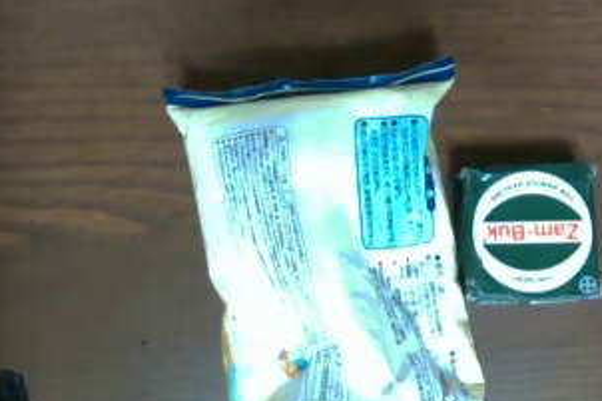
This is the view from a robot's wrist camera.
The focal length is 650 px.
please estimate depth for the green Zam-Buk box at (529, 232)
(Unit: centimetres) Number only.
29.7
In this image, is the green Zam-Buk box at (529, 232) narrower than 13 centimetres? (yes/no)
Yes.
